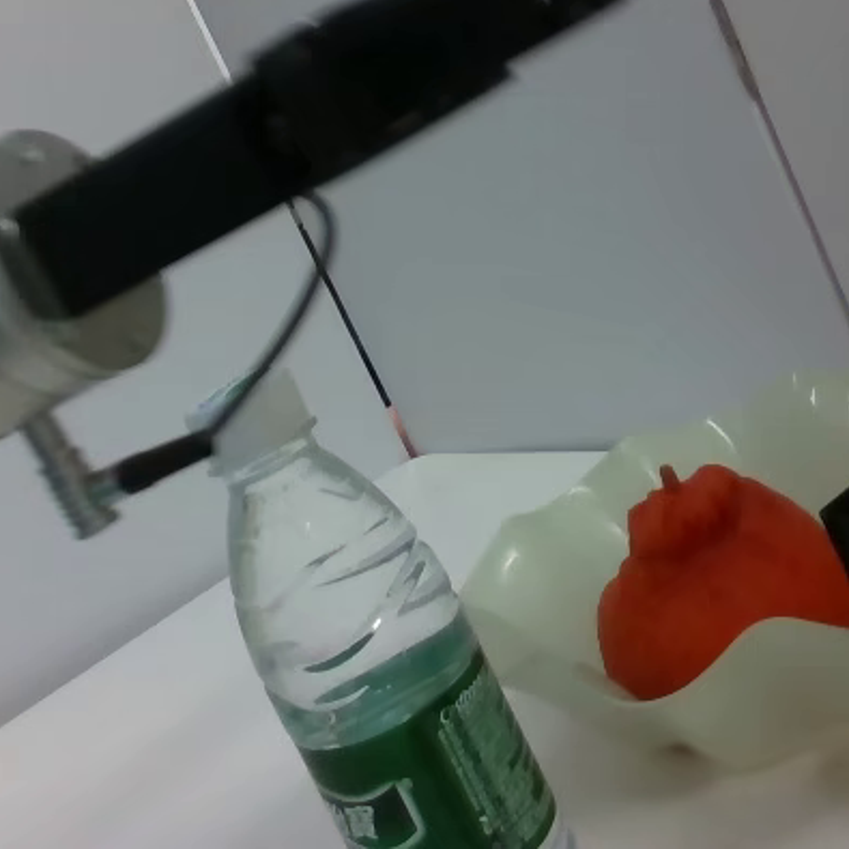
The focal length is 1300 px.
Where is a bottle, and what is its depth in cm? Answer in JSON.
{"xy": [385, 693], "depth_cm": 34.7}
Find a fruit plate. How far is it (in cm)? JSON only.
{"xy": [796, 686], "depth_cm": 35.6}
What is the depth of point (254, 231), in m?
0.891
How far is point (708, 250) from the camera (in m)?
0.620
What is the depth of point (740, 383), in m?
0.646
